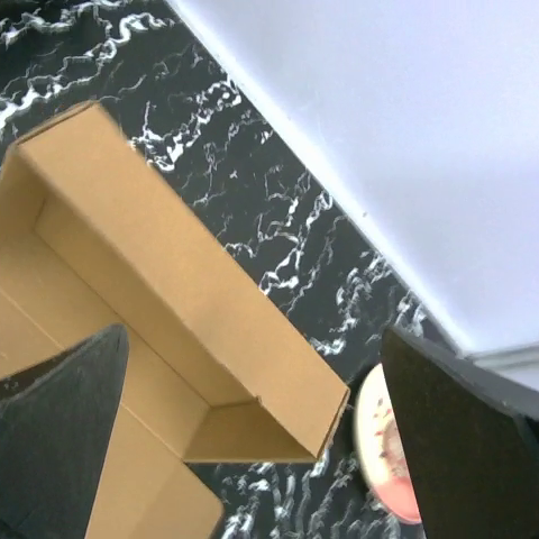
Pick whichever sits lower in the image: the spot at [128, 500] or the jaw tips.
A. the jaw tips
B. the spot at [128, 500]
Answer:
B.
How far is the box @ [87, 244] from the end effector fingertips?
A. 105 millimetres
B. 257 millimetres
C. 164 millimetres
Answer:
B.
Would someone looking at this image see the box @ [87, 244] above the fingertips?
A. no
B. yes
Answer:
B.
